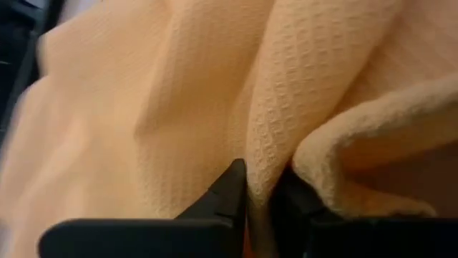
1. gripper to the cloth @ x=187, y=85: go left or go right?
left
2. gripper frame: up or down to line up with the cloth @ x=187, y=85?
up
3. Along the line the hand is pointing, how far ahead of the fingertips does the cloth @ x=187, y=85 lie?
about 2.7cm
